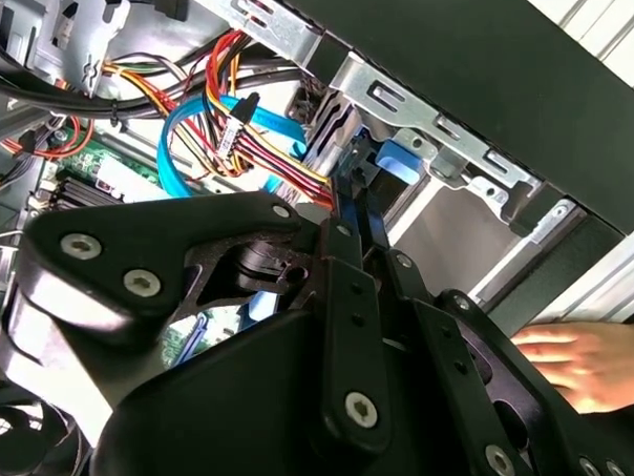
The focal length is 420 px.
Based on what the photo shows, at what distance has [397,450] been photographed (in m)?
0.069

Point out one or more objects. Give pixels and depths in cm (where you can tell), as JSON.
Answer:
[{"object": "blue cable", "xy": [165, 153]}, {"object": "blue-railed disk", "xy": [386, 161], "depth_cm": 14.7}, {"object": "open computer case", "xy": [486, 59], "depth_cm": 12.0}]

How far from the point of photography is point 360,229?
0.459 ft

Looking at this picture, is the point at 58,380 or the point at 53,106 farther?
the point at 53,106

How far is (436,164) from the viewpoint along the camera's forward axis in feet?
0.523

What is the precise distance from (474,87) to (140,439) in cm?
12.2

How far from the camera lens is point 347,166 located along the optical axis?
160 millimetres

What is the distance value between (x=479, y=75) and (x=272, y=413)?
0.359 feet

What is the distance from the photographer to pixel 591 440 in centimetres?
8.6

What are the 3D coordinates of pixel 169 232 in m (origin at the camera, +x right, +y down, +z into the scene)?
(-0.030, -0.001, 0.085)

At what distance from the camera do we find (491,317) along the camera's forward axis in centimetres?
16.9

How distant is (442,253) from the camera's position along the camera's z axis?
24.4 centimetres

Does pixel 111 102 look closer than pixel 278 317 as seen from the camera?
No

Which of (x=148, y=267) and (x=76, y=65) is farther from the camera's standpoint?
(x=76, y=65)

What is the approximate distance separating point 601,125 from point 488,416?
4.15 inches

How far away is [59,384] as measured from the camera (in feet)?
0.233

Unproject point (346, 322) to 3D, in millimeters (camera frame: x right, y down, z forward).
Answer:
(6, 17, 82)

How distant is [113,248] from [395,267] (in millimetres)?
76
